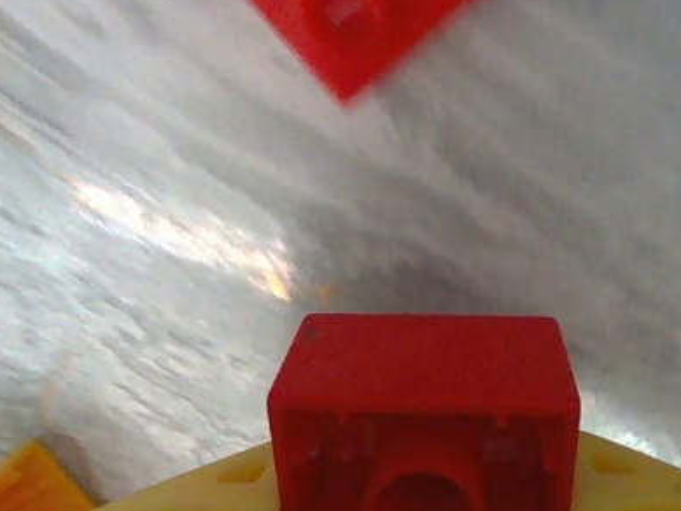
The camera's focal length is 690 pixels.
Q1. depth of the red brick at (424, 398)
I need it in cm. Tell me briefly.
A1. The red brick at (424, 398) sits about 7 centimetres away.

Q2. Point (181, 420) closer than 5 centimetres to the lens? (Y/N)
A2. N

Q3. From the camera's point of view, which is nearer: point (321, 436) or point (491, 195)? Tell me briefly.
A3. I'd say point (321, 436).

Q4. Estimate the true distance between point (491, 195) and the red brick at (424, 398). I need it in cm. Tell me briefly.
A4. Around 4 centimetres.

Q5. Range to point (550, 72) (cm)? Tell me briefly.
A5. I'd say 9 centimetres.

